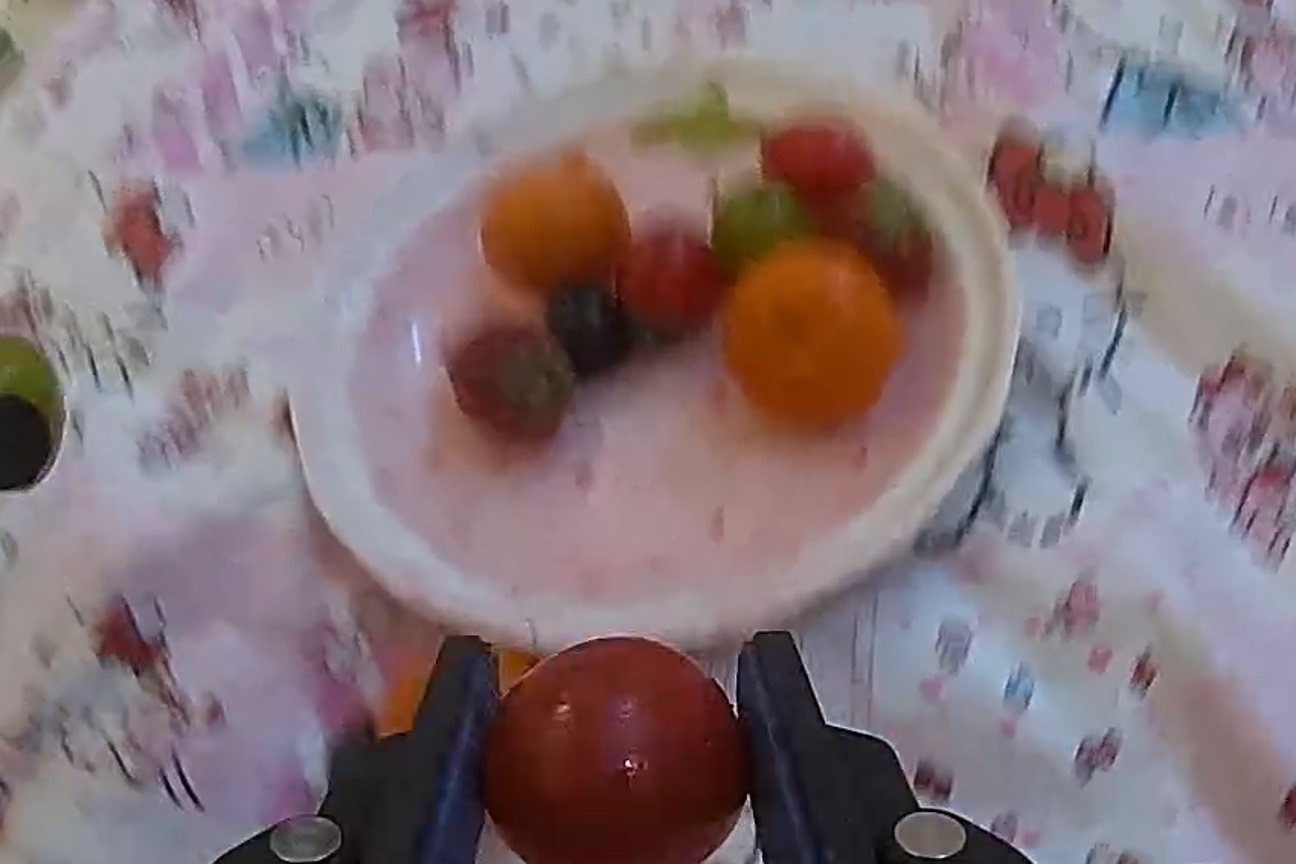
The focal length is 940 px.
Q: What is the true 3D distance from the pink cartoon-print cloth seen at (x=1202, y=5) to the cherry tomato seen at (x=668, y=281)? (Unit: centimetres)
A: 22.6 cm
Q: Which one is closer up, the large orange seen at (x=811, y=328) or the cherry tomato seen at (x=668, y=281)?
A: the large orange
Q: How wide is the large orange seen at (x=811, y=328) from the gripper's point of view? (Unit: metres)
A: 0.043 m
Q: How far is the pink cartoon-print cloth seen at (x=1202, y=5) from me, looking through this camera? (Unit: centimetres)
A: 26.5 cm
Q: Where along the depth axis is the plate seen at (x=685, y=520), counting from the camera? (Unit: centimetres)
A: 23.5 cm
